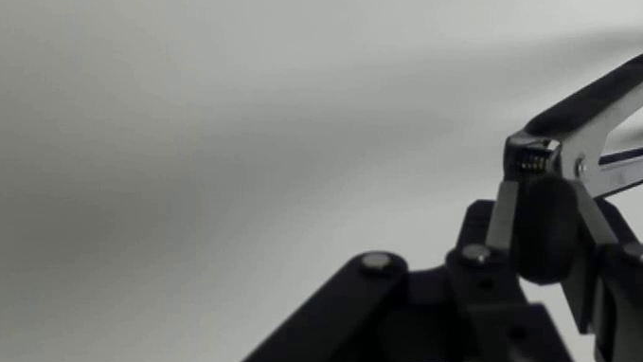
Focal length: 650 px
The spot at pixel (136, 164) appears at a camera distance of 0.435m.
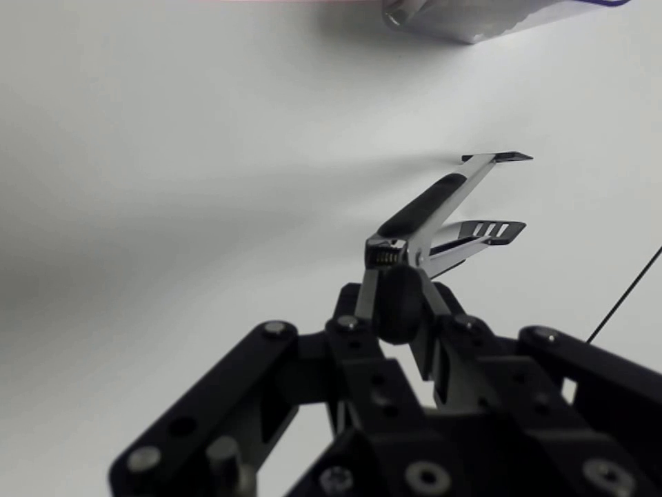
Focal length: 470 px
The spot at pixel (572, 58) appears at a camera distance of 0.429m.
